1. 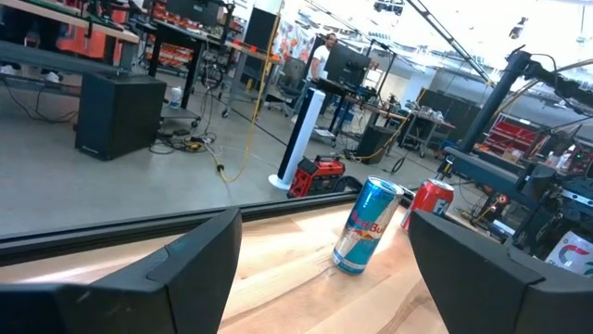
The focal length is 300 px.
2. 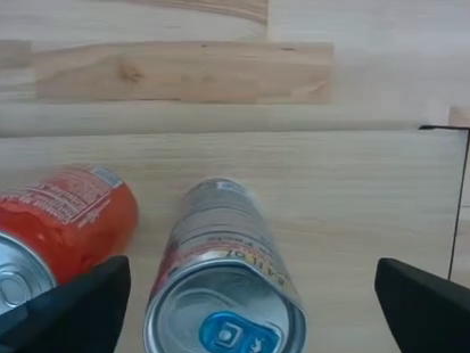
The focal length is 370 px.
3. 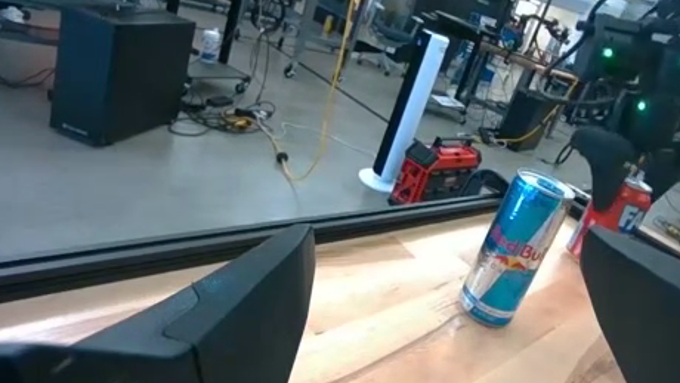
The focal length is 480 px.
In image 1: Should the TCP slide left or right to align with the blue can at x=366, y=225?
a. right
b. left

a

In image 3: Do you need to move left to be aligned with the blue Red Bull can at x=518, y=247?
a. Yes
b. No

b

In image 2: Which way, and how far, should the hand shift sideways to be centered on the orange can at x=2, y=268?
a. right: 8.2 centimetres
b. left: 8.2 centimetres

b

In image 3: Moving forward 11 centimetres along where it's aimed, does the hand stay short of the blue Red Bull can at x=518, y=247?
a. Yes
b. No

a

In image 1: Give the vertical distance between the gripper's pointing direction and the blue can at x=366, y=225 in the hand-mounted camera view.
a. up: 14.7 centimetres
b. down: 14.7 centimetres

b

